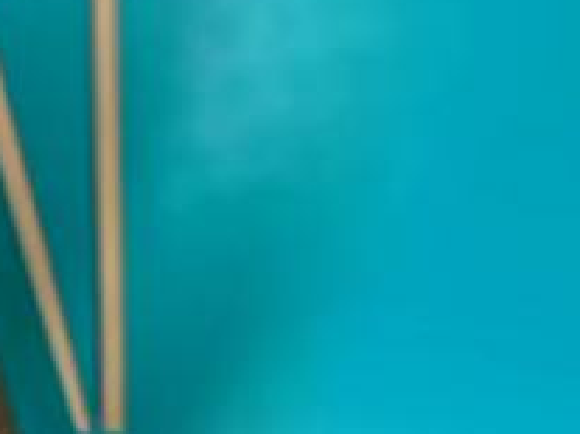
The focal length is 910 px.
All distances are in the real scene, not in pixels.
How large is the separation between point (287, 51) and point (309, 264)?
0.223ft

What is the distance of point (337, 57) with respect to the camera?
0.944ft

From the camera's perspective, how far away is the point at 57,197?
28.0cm

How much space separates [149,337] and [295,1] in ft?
0.376

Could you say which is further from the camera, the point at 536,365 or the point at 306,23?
the point at 536,365

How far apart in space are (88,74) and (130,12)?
0.073 feet

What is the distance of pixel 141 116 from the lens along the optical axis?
281mm

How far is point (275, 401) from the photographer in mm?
300

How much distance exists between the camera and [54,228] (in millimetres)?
281

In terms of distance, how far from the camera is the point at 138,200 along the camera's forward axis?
11.19 inches

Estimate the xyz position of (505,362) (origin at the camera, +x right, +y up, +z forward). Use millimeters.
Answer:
(75, -51, 311)

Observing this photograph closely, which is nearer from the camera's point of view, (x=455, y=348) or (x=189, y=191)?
(x=189, y=191)

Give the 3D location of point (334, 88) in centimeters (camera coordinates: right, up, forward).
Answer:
(1.5, 4.0, 28.9)

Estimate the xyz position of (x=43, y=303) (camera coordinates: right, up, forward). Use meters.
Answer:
(-0.075, -0.027, 0.281)

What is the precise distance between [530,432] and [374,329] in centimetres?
7.1

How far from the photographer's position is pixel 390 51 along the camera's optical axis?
0.290m

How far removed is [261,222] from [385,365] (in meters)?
0.064

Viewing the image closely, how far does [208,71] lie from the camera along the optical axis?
282 millimetres

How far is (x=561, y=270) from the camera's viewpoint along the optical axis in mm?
310
